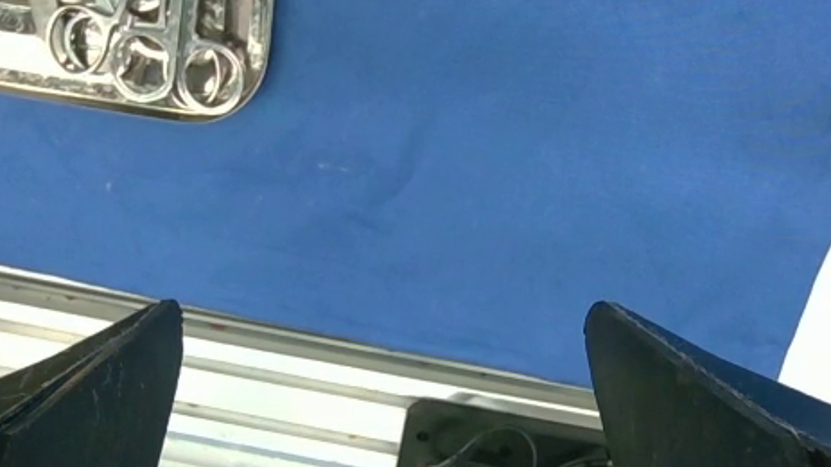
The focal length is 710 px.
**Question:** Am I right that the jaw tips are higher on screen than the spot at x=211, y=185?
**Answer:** No

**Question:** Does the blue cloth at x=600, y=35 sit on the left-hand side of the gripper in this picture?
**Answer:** No

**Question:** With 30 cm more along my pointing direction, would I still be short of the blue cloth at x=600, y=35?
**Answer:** No

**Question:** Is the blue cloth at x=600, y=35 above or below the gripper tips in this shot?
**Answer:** Above

